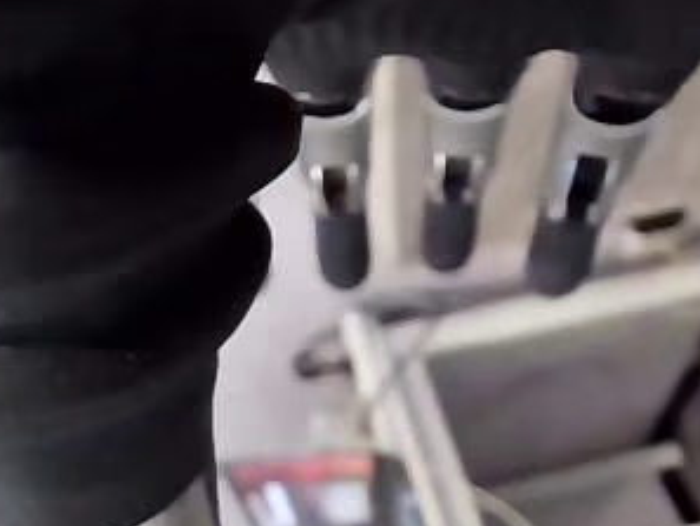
Input: From the camera, how far is the surface at (479, 57)? A rough figure will do. Spell it out.
Output: Nine centimetres
Input: Tell me the distance from the viewpoint to the surface at (130, 444). A rough figure will do. Spell it out.
Output: Ten centimetres
Input: quick check: the surface at (679, 423) or the surface at (1, 159) closer to cam?
Output: The surface at (1, 159)
Input: Estimate the distance from the camera to the surface at (333, 329). A rough figure will do. Spell it out.
Output: One hundred nine centimetres
Input: does the surface at (248, 182) exceed 3 centimetres in distance from the camera
True or false?
Output: True
Input: How far back from the lens is the surface at (371, 454)? A rough figure will do. Spell it out.
Output: Ninety-three centimetres
